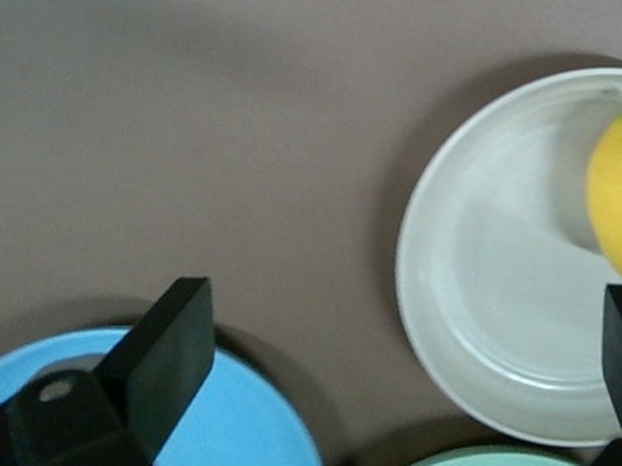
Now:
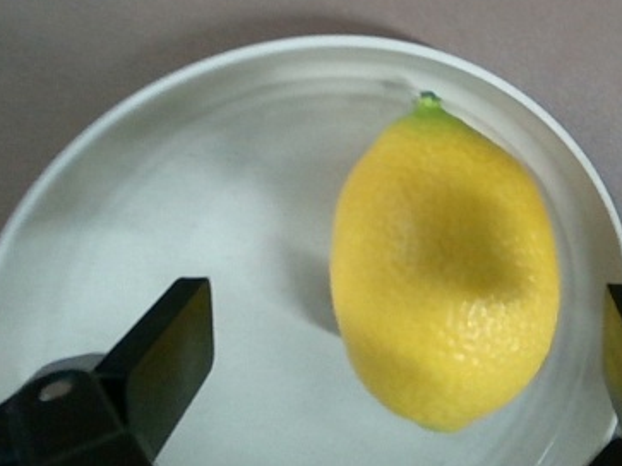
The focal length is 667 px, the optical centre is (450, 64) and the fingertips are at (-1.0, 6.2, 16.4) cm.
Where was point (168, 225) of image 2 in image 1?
[485, 190]
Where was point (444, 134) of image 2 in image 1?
out of view
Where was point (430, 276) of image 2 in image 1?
out of view
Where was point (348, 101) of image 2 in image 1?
[581, 105]
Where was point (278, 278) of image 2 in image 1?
[551, 216]
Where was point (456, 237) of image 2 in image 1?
out of view
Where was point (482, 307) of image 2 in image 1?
out of view
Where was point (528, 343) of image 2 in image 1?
out of view
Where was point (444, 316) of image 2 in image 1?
out of view
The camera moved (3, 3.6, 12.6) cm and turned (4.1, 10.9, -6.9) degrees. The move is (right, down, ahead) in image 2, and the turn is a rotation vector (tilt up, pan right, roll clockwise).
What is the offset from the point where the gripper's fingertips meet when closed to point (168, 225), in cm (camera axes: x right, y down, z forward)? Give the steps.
Match in image 1: (485, 190)
Lens distortion: small
Without the rotation = (485, 190) rotated by (-4.1, -10.9, 6.9) degrees = (338, 237)
Disparity in x = 338 − 168 = 170 px
Pixels from centre = 338 − 450 = -112 px
Depth = (focal length × move right − pixels from centre × move ahead) ÷ disparity = (667 × 3 − (-112) × 12.6) ÷ 170 = (2001 − (-1411.2)) ÷ 170 = 3412.2 ÷ 170 = 20.1 cm
Right of the camera = (x − centre x) × depth ÷ focal length = (168 − 450) × 20.1 ÷ 667 = -8.5 cm
Down from the camera = (y − centre y) × depth ÷ focal length = (225 − 64) × 20.1 ÷ 667 = 4.9 cm
From the fingertips = (right, down, depth) − fingertips = (-8.5, 4.9, 20.1) − (-1.0, 6.2, 16.4) = (-7.5, -1.3, 3.7) cm
Would closing now pinch that exact spot? no
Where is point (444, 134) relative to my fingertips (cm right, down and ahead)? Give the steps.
Match in image 1: out of view, so can't triangulate
Depth ≈ 18.6 cm
Right of the camera = (x − centre x) × depth ÷ focal length = (444 − 450) × 18.6 ÷ 667 = -0.2 cm
Down from the camera = (y − centre y) × depth ÷ focal length = (134 − 64) × 18.6 ÷ 667 = 2.0 cm
From the fingertips = (right, down, depth) − fingertips = (-0.2, 2.0, 18.6) − (-1.0, 6.2, 16.4) = (0.8, -4.2, 2.2) cm
Would closing now pinch that exact spot? no
